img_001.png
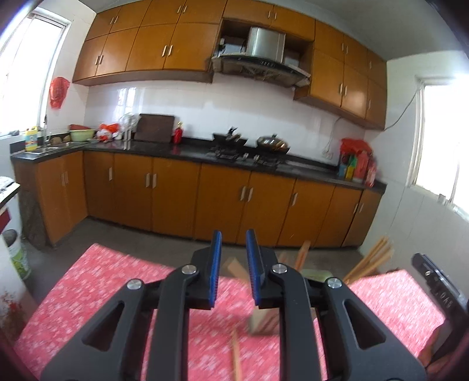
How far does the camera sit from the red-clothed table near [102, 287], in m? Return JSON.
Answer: {"estimate_m": 0.29}
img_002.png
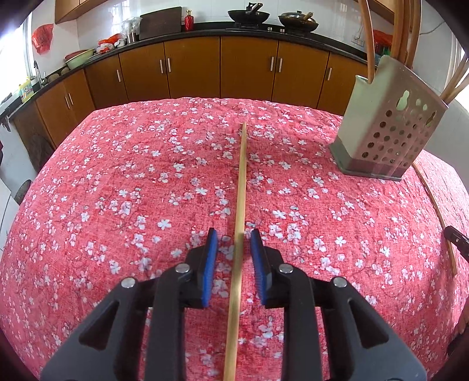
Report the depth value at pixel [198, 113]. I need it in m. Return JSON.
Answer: {"estimate_m": 0.25}
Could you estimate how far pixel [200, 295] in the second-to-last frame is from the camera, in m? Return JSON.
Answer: {"estimate_m": 0.06}
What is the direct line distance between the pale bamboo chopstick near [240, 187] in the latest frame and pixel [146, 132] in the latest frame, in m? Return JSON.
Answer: {"estimate_m": 0.16}
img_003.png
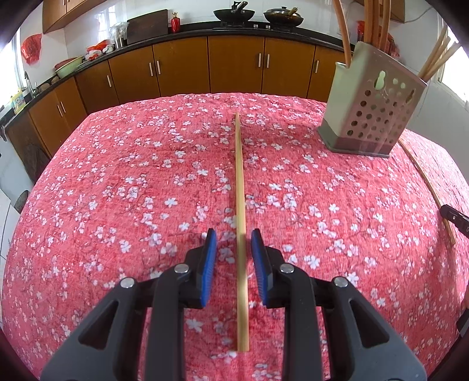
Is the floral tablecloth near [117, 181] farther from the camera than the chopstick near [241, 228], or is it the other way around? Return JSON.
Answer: {"estimate": "floral tablecloth"}
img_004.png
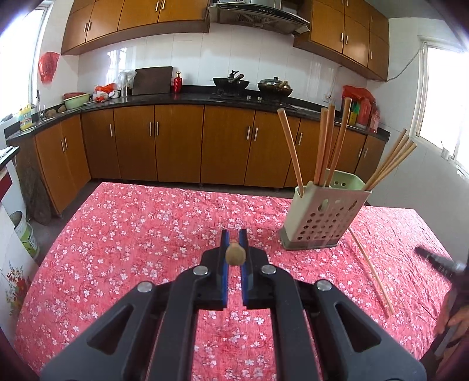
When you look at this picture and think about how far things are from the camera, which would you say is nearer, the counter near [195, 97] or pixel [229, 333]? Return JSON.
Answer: {"estimate": "pixel [229, 333]"}
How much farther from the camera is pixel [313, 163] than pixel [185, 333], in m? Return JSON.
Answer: {"estimate_m": 1.48}
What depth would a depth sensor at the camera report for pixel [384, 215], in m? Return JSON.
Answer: {"estimate_m": 0.45}
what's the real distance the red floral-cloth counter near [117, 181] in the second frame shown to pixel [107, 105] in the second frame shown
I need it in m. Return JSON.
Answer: {"estimate_m": 1.57}
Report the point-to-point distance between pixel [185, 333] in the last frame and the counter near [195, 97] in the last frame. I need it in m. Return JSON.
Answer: {"estimate_m": 1.48}
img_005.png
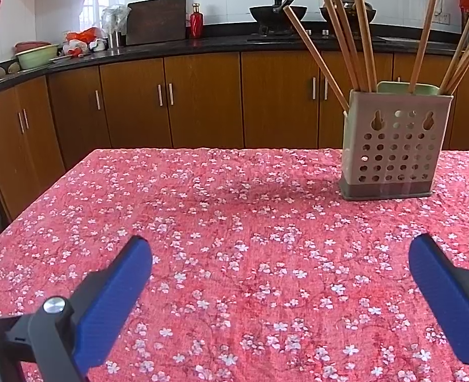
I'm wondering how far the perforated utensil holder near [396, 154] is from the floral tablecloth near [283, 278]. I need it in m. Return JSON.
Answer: {"estimate_m": 0.21}
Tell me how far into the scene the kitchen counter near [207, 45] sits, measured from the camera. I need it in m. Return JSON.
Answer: {"estimate_m": 1.39}
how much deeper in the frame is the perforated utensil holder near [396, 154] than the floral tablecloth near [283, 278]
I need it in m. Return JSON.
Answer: {"estimate_m": 0.07}
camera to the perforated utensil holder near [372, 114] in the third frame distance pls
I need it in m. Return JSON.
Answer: {"estimate_m": 0.15}
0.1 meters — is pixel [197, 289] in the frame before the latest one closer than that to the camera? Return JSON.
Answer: {"estimate": true}
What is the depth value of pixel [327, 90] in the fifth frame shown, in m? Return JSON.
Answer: {"estimate_m": 1.41}
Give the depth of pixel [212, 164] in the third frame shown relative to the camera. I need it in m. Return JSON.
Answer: {"estimate_m": 0.18}
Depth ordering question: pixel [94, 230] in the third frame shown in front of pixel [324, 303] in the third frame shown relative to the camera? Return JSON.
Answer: {"estimate": false}
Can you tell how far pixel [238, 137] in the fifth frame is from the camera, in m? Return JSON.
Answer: {"estimate_m": 1.58}
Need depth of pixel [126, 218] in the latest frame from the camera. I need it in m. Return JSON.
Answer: {"estimate_m": 0.38}
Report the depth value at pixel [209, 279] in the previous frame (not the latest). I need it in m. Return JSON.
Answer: {"estimate_m": 0.08}
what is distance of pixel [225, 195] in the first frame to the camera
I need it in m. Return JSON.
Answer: {"estimate_m": 1.40}
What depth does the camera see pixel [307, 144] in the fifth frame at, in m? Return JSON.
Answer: {"estimate_m": 1.56}
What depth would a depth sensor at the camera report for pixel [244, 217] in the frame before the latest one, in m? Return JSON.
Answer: {"estimate_m": 0.38}
